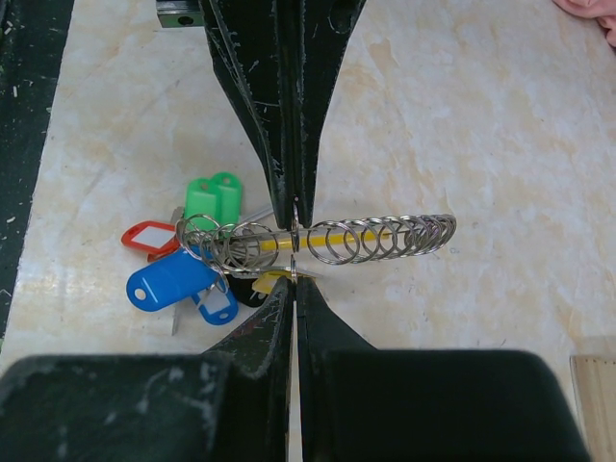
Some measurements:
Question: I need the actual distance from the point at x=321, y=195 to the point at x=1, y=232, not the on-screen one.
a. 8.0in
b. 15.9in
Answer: a.

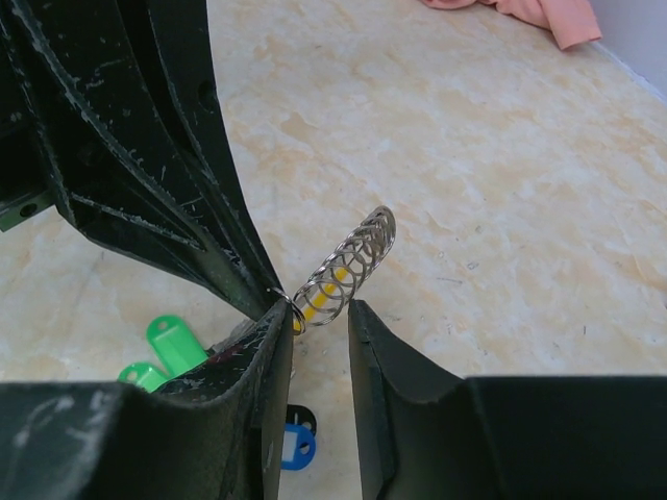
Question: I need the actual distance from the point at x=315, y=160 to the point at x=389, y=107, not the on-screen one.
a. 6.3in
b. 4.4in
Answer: b.

